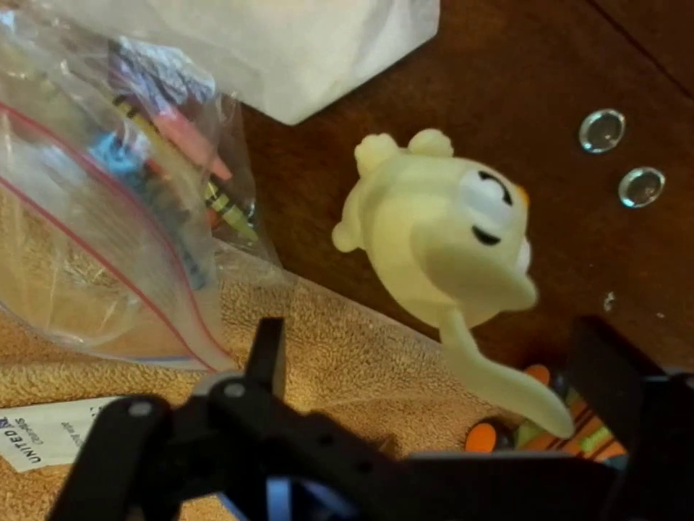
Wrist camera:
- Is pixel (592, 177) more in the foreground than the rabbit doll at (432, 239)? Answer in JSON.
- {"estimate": false}
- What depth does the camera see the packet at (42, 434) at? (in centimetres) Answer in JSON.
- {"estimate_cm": 24.1}
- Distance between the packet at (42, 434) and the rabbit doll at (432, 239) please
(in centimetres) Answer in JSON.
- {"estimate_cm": 21.1}
